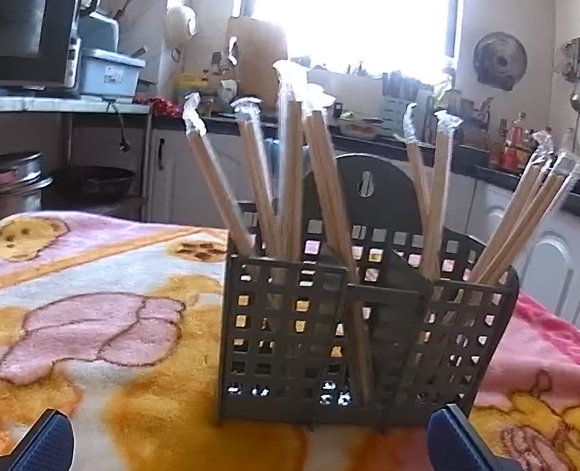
In this picture, how far from the camera is the spot at (x=57, y=397)? [metres] Tell me briefly.
0.231 m or so.
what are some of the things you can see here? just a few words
chopsticks, a slotted holder, a patterned blanket, kitchen cabinets
Tell me the distance from the viewpoint to the spot at (x=318, y=30). [metres] Answer in a sentence.
Its depth is about 2.070 m.
is the wrapped chopsticks at (x=319, y=181) closer than 0.5 m to the camera
True or false?
true
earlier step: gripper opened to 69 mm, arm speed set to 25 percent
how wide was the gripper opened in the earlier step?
69 mm
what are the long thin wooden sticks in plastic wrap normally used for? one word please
eating
i need the depth for the spot at (x=324, y=349)
[metres] Tell me briefly.
Approximately 0.237 m.
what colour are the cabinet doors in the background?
the cabinet doors are white.
